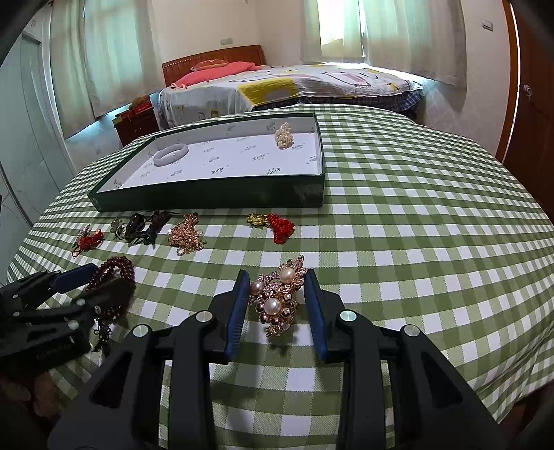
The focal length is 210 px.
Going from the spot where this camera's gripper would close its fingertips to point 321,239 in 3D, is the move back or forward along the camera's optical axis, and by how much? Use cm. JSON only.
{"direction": "forward", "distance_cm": 4.0}

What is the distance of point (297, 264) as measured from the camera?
0.131 metres

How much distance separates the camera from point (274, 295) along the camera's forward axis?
0.115 meters

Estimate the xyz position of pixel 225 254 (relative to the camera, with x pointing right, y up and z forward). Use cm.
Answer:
(-4.1, -2.5, 16.8)

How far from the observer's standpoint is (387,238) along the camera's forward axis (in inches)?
6.32

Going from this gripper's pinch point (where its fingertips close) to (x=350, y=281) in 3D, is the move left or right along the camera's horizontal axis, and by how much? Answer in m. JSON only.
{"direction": "right", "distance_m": 0.050}

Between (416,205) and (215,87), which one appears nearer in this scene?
(416,205)

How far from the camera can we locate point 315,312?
8.1cm

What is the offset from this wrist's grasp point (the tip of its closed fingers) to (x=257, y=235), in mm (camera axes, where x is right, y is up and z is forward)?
(-18, 26, 50)

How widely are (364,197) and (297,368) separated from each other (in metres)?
0.168

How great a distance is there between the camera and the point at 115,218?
22.8cm

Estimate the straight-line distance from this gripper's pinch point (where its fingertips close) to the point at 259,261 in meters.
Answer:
0.035

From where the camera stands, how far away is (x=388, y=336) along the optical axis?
62mm

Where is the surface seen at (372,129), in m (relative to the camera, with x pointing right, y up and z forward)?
(0.180, 0.177, 0.347)

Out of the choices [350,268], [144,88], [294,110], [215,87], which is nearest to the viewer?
[350,268]

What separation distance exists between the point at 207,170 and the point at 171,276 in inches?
6.65

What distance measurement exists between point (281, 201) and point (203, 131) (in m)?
0.265

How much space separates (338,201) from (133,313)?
20.8 centimetres

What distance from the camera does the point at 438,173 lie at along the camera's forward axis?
22.8cm

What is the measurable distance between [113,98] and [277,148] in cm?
251.5

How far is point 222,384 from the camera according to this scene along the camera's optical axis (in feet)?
0.306

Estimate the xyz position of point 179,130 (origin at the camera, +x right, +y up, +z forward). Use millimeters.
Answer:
(-192, 184, 362)

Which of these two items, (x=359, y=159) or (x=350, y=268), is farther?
(x=359, y=159)

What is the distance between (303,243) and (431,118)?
5.727 feet

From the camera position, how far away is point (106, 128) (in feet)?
5.519

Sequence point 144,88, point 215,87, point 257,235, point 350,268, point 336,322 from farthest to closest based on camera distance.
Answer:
point 144,88 → point 215,87 → point 257,235 → point 350,268 → point 336,322

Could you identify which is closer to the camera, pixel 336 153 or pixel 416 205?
pixel 416 205
